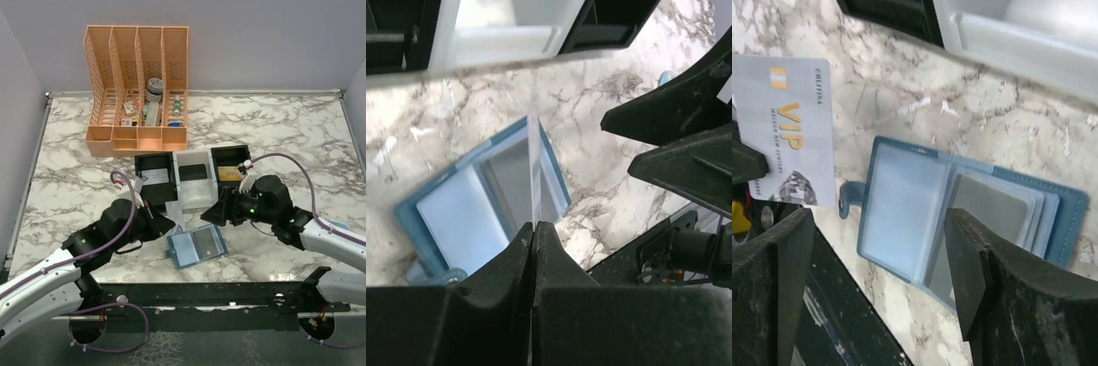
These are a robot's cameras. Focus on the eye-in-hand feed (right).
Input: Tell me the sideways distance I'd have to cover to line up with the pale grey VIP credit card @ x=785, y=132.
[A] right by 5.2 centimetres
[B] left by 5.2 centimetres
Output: B
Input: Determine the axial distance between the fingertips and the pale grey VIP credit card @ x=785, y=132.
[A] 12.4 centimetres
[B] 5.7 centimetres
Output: B
